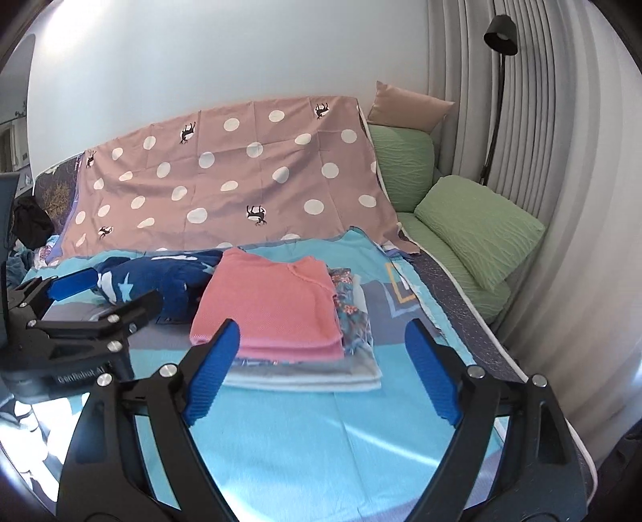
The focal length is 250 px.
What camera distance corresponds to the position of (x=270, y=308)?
0.313 metres

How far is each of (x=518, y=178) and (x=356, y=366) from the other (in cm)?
90.4

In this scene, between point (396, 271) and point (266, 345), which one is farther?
point (396, 271)

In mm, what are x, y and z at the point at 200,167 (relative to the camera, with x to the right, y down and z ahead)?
(-485, -351, 861)

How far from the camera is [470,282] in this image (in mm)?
666

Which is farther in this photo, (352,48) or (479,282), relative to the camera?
(352,48)

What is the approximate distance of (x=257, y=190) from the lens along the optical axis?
83.5cm

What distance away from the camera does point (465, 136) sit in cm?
92.4

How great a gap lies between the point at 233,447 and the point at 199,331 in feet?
0.470

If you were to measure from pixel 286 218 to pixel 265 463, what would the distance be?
700 millimetres

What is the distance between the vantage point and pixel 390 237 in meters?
0.756

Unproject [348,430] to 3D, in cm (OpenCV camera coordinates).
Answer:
(3.2, 21.0, 24.1)

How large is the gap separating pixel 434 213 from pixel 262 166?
70.1cm

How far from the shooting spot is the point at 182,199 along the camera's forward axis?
0.783m

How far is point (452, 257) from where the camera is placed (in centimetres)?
75.2

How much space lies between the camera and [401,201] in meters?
1.067

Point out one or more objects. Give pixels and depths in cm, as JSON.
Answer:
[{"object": "pink folded garment", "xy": [269, 297], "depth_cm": 33.0}, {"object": "bed", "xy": [281, 442], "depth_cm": 21.6}]

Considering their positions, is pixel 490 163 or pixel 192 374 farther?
pixel 490 163
